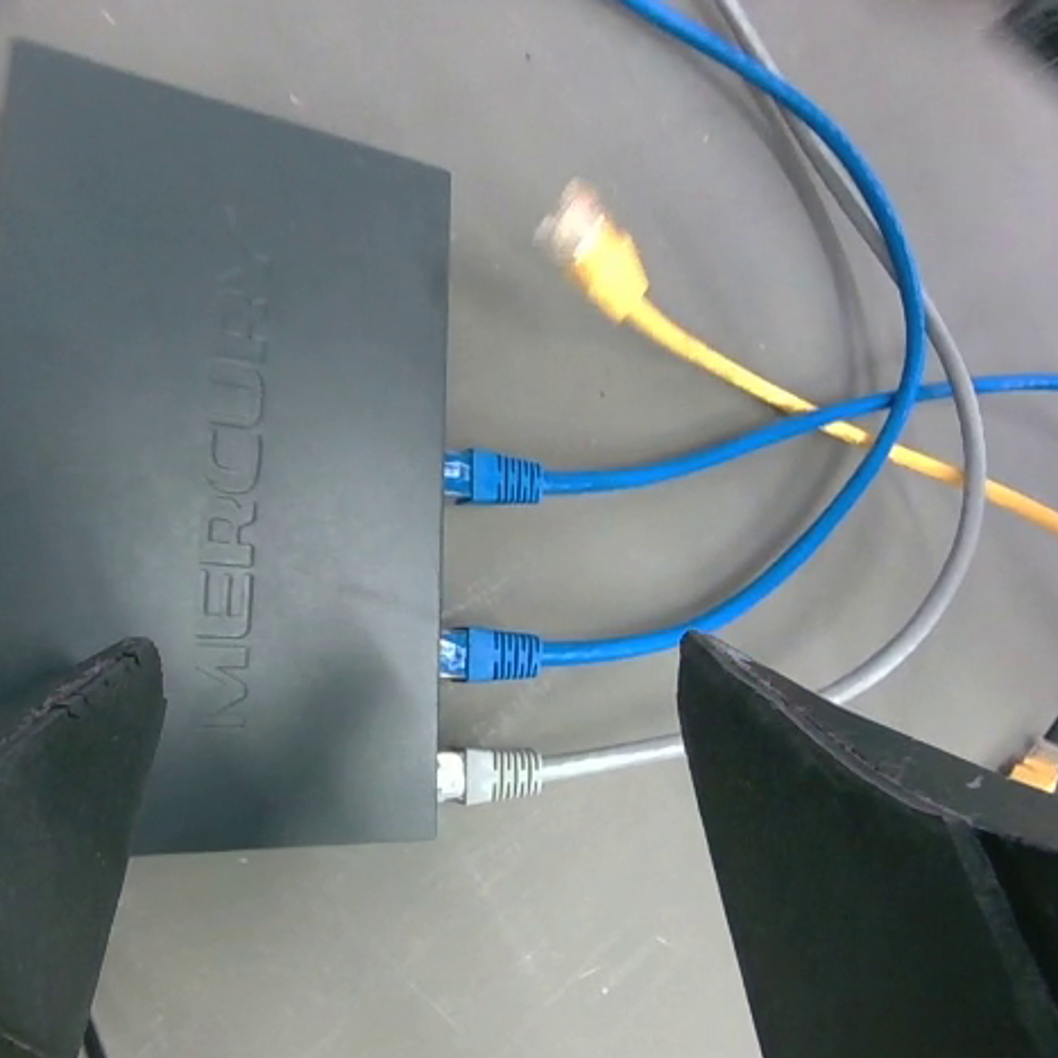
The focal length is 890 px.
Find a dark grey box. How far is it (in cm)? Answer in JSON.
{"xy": [205, 474], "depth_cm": 18.0}
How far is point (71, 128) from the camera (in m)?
0.176
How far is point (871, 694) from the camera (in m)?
0.300
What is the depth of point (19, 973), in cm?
9.9
